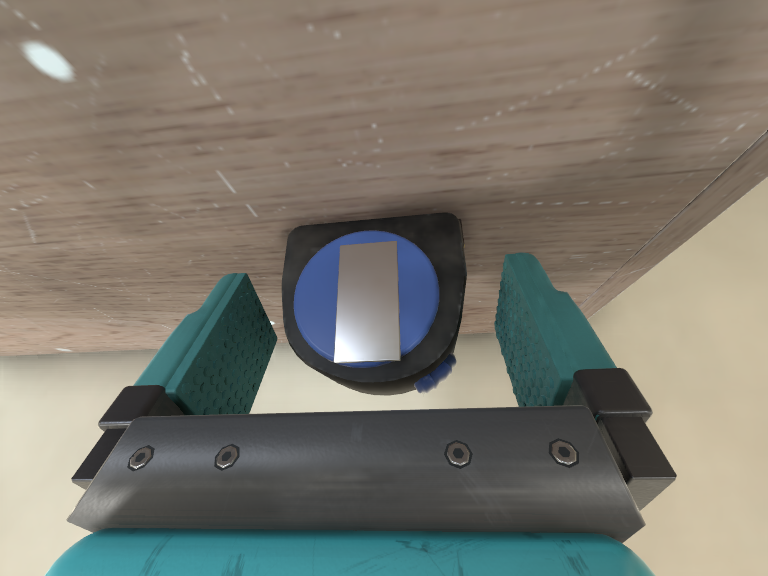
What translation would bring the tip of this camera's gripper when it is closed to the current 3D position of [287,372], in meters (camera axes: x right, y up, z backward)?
(-0.084, -0.070, -0.160)

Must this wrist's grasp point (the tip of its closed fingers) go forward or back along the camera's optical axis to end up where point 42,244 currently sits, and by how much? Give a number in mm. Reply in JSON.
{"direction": "forward", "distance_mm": 19}

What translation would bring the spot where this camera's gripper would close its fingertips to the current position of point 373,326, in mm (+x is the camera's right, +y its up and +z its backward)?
(-1, -8, 22)

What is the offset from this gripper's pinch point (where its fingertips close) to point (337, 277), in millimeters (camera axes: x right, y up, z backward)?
(-14, 9, 11)

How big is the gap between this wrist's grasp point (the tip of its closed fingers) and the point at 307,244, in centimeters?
3.6

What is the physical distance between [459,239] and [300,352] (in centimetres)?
7.2

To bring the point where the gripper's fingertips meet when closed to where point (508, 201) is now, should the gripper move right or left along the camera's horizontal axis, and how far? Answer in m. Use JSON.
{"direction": "right", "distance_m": 0.051}

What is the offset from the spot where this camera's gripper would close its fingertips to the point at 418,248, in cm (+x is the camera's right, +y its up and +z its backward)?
(1.6, 2.0, 1.0)

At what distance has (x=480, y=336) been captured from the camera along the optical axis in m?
0.281

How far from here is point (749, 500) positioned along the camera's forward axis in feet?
0.697

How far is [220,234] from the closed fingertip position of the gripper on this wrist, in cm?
7.7

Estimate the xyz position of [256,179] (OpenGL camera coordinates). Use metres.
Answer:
(-0.045, 0.038, -0.114)

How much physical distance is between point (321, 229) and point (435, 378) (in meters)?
0.074

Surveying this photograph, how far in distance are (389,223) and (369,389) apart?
64 mm

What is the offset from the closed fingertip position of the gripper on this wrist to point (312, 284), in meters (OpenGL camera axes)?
(-0.024, 0.007, 0.011)

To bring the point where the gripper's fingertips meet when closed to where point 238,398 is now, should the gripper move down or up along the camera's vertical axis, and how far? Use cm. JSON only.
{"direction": "down", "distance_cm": 3.3}

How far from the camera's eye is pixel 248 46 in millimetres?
76

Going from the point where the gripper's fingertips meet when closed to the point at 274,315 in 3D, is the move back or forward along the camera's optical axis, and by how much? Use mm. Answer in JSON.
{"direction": "forward", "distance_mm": 105}

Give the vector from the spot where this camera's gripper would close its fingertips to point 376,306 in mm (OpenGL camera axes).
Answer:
(0, -1, 19)

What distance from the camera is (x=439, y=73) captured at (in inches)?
3.23
